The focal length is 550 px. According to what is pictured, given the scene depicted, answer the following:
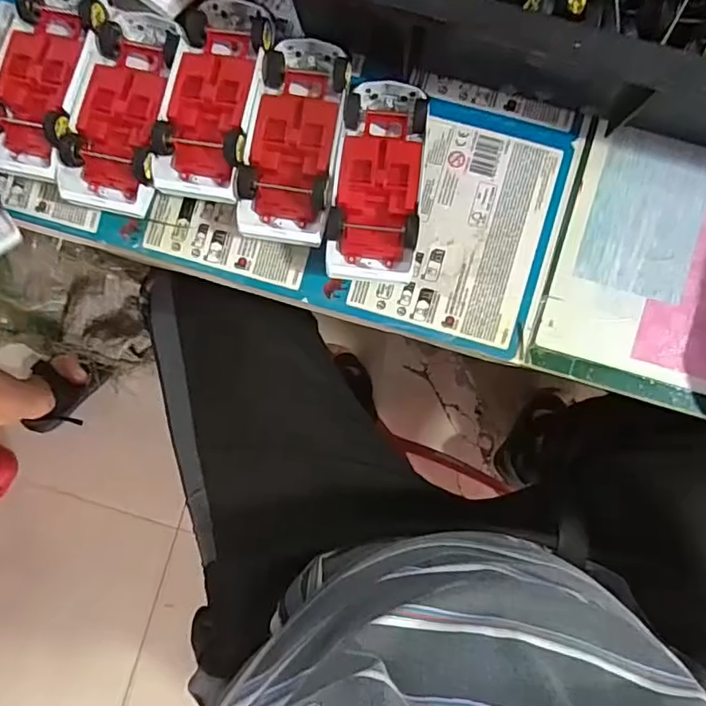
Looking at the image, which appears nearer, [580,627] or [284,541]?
[580,627]

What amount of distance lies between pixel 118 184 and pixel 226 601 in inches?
12.54

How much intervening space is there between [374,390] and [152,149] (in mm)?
790

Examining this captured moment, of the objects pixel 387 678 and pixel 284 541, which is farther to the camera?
pixel 284 541

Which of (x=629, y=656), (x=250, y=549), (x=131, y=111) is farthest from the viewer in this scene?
(x=250, y=549)

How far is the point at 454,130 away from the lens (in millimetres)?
355

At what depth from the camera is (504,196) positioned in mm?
355

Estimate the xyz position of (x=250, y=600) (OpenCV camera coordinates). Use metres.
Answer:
(-0.082, 0.197, 0.436)

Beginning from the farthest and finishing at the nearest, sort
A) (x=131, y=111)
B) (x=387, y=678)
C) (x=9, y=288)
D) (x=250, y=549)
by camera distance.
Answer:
(x=9, y=288)
(x=250, y=549)
(x=131, y=111)
(x=387, y=678)

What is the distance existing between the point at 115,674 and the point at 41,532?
0.994ft

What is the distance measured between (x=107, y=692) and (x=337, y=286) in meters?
1.055

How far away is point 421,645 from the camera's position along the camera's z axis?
29.5 centimetres

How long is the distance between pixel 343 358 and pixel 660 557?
64.1cm

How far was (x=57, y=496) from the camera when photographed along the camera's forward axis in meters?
1.054

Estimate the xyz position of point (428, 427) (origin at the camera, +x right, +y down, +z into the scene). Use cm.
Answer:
(14.8, 14.6, 107.4)

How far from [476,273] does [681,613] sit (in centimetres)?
34.4

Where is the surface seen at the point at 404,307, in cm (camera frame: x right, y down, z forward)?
(3.4, -2.9, 35.7)

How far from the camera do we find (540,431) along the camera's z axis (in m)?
0.911

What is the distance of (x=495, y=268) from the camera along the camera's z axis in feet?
1.165

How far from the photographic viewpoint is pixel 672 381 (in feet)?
1.133

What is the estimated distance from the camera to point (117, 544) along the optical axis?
1.070 meters

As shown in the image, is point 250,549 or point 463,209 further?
point 250,549

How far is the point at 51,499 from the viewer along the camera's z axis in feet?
3.445
